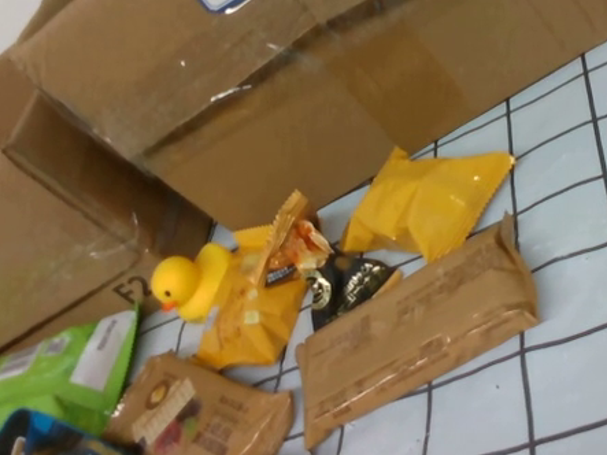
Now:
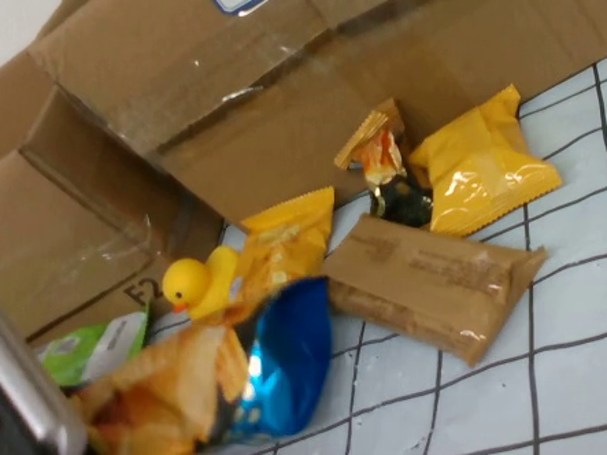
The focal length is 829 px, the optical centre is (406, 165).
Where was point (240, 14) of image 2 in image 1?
[226, 12]
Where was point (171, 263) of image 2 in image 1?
[160, 261]
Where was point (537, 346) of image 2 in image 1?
[528, 344]
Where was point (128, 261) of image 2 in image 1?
[116, 259]
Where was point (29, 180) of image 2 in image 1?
[15, 181]
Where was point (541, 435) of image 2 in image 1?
[537, 436]
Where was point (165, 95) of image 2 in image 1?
[150, 93]
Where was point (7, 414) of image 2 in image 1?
moved
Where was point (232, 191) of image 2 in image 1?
[221, 188]
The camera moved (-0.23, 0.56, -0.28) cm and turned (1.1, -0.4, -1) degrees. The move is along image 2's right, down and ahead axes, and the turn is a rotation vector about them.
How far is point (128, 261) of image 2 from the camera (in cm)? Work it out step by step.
Match in image 1: (116, 259)
Lens distortion: small
Corrected for the turn = (116, 259) rotated by (-1.1, 0.4, 1) degrees = (120, 270)
Shift in y = 270 − 261 = 9 px, too small to triangulate
Estimated depth ≈ 51.8 cm
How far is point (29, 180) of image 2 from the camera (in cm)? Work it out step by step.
Match in image 1: (15, 181)
Lens distortion: small
Corrected for the turn = (15, 181) rotated by (-1.1, 0.4, 1) degrees = (22, 190)
Shift in y = 190 − 180 = 10 px
Pixels from centre = 190 − 165 = 25 px
Depth = (focal length × move down − pixels from centre × move ahead) ÷ shift = (829 × 0.56 − 25 × (-0.28)) ÷ 10 = (464.24 − (-7)) ÷ 10 = 471.24 ÷ 10 = 47.1 cm
